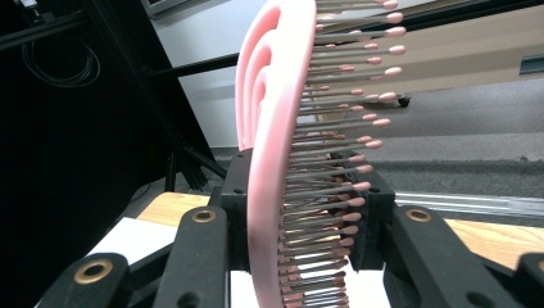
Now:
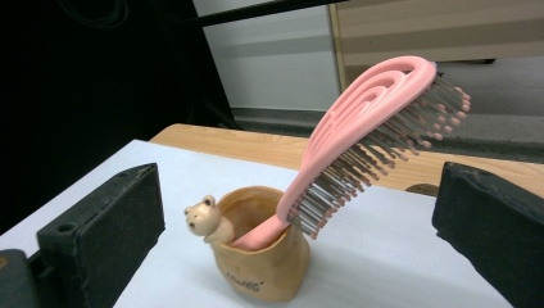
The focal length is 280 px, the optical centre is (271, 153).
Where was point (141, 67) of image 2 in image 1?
[116, 120]
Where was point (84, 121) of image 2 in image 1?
[58, 183]
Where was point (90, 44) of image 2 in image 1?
[61, 103]
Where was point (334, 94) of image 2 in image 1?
hidden
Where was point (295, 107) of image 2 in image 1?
hidden
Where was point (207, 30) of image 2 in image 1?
[182, 79]
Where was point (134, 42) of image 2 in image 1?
[107, 97]
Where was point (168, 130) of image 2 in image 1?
[158, 200]
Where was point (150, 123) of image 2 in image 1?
[129, 175]
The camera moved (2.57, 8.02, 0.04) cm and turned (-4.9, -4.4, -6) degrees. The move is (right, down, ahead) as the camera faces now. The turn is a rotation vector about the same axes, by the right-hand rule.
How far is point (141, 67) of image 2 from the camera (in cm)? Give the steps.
Same point in image 1: (116, 120)
Lens distortion: small
Corrected for the turn = (116, 120) rotated by (4.9, 4.4, 6) degrees = (146, 83)
Shift in y = 83 - 67 = 16 px
Pixels from centre = 83 - 153 = -70 px
Depth = (focal length * move down - pixels from centre * move ahead) / shift = (280 * 8.02 - (-70) * 0.04) / 16 = (2245.6 - (-2.8)) / 16 = 2248.4 / 16 = 140.5 cm
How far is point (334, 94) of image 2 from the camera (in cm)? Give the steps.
Same point in image 1: hidden, so can't triangulate
Depth by eye: about 144.5 cm
